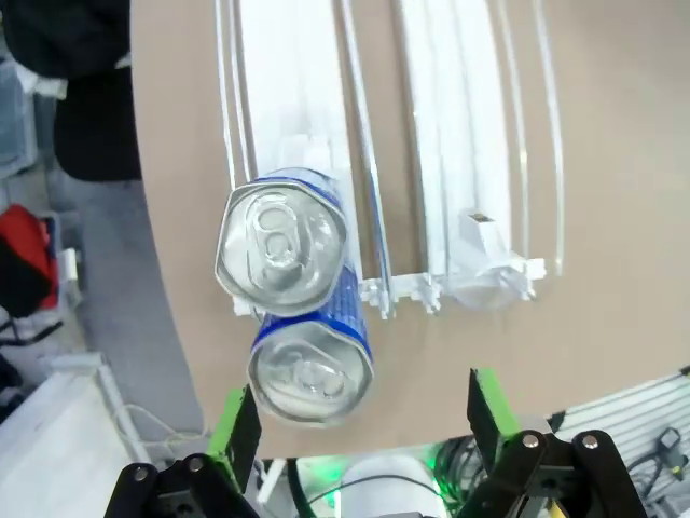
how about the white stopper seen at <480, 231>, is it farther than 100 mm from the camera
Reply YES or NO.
YES

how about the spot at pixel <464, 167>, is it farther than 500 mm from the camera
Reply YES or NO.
NO

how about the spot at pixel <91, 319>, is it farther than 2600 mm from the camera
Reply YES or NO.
NO

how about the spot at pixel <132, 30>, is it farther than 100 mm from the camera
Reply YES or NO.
YES

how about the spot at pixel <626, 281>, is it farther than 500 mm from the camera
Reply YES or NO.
NO

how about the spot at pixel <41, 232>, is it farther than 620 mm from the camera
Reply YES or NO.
YES

